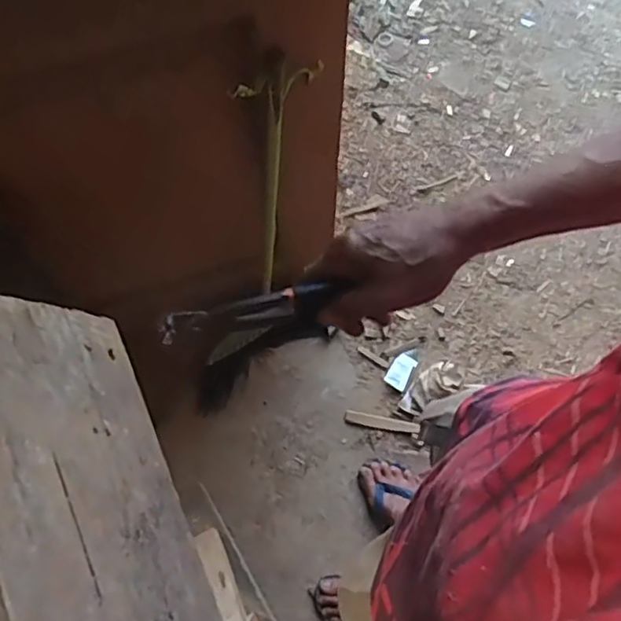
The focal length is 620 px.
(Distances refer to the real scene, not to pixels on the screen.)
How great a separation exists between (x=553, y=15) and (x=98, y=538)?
1723mm

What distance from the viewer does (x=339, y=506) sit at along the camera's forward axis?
50.65 inches

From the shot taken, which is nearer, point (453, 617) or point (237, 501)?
point (453, 617)

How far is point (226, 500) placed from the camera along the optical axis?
4.185ft

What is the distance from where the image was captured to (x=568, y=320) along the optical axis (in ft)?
4.459

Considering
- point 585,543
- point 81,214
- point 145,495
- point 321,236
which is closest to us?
point 585,543

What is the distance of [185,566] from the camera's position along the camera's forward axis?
440mm

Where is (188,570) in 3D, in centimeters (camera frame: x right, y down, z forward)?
(-8.7, 18.4, 44.0)

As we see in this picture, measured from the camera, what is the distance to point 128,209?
983mm

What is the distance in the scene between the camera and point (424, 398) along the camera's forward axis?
1293 mm

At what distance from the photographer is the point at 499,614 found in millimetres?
337

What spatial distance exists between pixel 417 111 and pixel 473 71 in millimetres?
190

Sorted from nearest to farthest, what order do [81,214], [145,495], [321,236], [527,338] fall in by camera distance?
[145,495] → [81,214] → [321,236] → [527,338]

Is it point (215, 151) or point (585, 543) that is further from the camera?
point (215, 151)

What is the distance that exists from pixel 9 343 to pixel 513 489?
322mm

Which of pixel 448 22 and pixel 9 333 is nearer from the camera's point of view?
pixel 9 333

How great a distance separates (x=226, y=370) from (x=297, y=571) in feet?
1.425

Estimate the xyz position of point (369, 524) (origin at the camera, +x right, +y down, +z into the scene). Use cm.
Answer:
(12.0, 44.0, 127.4)

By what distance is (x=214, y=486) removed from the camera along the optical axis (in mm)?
1280

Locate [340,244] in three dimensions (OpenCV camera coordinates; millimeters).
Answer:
(22, -48, 451)

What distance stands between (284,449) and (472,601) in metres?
0.973

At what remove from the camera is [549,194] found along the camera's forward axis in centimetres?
40.5

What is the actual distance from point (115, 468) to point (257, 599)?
0.916 meters
